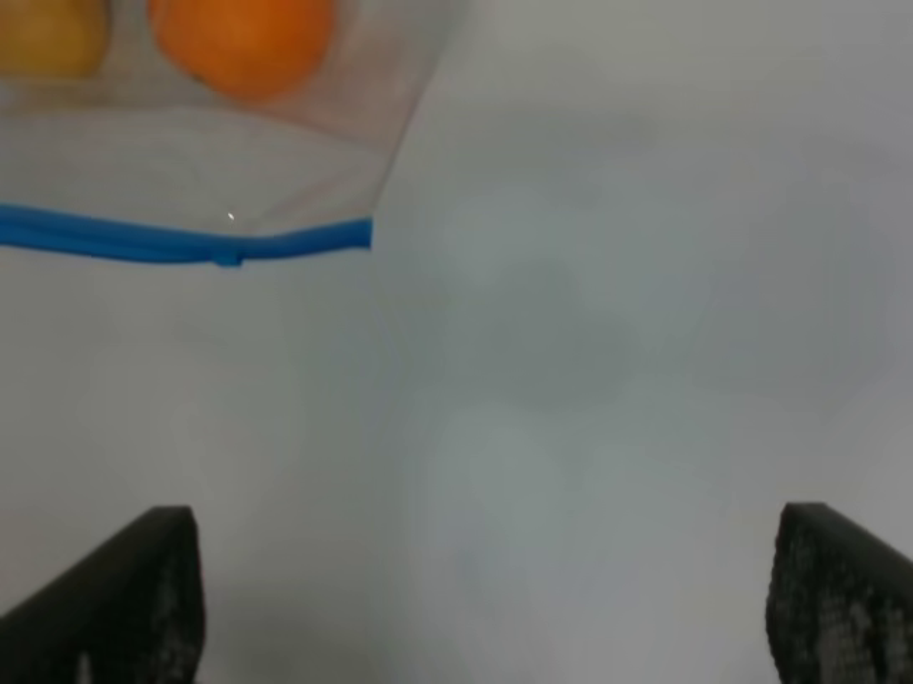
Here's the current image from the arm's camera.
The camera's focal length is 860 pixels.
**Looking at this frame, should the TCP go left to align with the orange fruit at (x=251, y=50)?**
Yes

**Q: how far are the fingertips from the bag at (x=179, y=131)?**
13.1 inches

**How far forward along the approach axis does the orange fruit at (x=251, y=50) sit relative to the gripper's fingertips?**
10.4 inches

